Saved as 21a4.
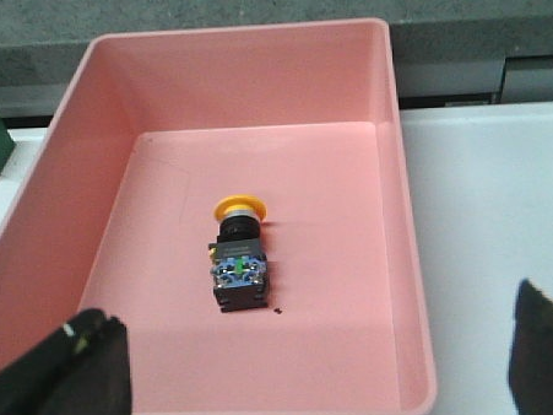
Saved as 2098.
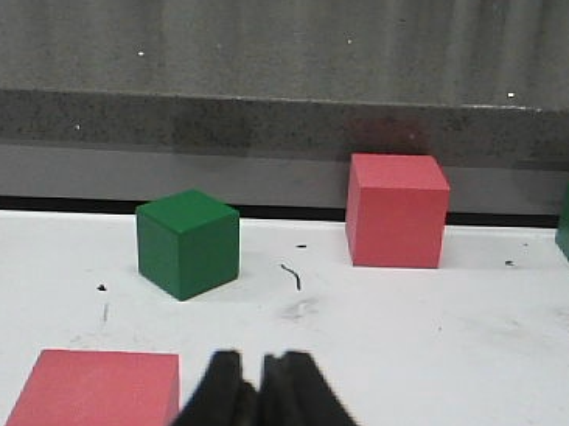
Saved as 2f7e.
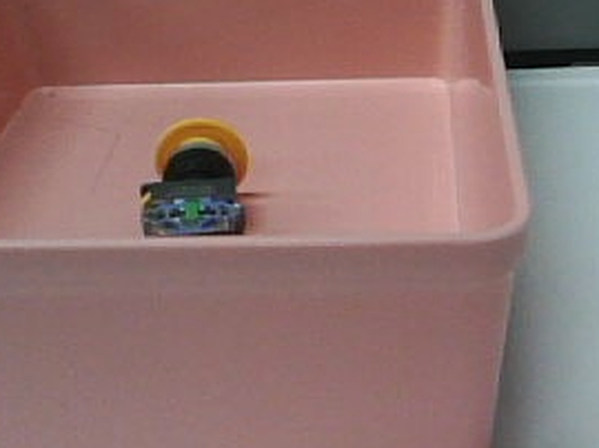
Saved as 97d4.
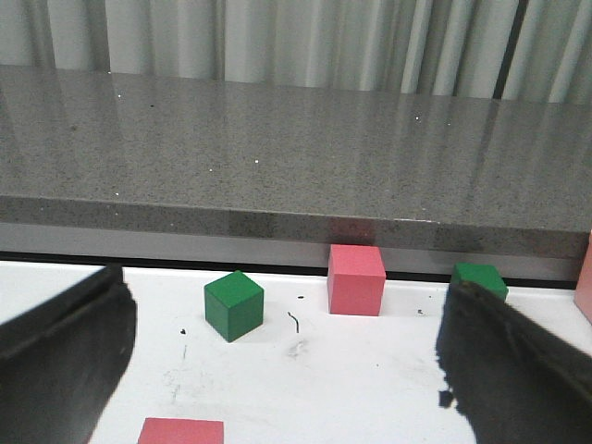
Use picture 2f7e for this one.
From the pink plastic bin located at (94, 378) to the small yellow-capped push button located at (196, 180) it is 0.156 m.
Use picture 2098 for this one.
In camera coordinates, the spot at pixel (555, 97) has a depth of 0.591 m.
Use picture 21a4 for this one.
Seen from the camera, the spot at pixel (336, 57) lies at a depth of 0.482 m.
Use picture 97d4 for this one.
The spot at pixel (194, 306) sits 0.546 m from the camera.
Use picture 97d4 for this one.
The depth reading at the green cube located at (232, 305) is 0.479 m.
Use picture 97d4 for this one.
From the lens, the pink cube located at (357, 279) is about 0.523 m away.
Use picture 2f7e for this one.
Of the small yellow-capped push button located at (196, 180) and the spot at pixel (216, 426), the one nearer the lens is the spot at pixel (216, 426).
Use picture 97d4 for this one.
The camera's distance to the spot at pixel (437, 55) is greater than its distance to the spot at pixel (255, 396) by 0.698 m.
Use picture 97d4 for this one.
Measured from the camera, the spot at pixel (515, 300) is 0.592 m away.
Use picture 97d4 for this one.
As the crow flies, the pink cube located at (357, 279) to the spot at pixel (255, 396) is 0.168 m.
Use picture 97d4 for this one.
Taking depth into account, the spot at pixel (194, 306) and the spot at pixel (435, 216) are 0.320 m apart.
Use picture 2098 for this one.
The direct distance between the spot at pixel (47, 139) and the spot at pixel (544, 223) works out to 0.388 m.
